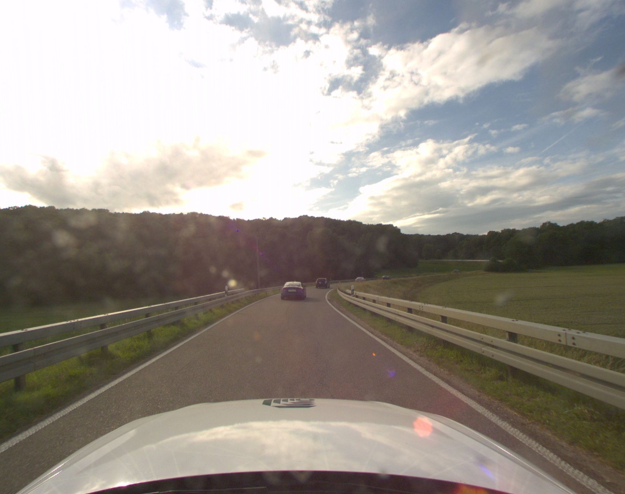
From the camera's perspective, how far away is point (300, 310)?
16.2 meters

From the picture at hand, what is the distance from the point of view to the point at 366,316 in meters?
13.0

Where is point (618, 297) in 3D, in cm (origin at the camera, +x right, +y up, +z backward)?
(4722, -804, -5375)

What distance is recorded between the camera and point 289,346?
7620 millimetres

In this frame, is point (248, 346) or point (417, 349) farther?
point (248, 346)

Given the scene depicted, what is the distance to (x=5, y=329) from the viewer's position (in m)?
40.7

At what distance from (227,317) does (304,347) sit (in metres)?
6.96

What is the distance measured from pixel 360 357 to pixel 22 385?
5.58 metres

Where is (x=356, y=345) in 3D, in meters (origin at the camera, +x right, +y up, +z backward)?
(1.04, -2.40, -7.77)

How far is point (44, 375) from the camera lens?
3.94 metres

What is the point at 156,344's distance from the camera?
7439 mm

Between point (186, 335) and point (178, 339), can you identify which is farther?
point (186, 335)

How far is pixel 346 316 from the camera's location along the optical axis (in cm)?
1387

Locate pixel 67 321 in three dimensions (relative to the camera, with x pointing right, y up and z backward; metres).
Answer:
(-41.17, -12.23, -48.70)

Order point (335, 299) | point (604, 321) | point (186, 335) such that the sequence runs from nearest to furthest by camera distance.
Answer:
point (186, 335), point (335, 299), point (604, 321)

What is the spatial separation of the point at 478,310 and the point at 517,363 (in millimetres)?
49125

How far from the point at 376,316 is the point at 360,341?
161 inches

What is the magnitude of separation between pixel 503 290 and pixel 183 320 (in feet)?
252

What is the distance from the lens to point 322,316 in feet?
44.9

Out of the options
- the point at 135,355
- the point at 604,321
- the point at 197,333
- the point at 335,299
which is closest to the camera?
the point at 135,355

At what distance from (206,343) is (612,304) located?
5974cm

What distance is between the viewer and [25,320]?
49697 millimetres

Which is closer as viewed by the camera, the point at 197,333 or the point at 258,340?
the point at 258,340
